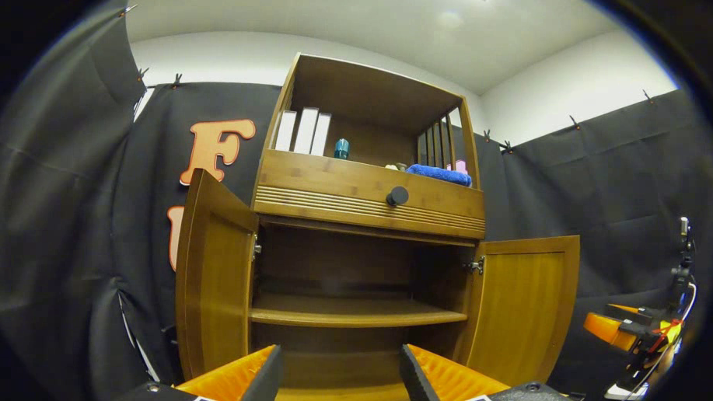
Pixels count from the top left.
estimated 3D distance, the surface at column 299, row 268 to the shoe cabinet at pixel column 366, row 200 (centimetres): 42.5
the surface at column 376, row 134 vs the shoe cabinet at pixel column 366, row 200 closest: shoe cabinet at pixel column 366, row 200
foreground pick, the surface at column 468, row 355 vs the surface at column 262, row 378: surface at column 262, row 378
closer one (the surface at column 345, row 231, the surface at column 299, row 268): surface at column 345, row 231
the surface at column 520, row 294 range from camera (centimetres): 42.1
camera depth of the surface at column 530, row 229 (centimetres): 109.1
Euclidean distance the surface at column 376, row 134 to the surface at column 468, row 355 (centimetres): 97.1
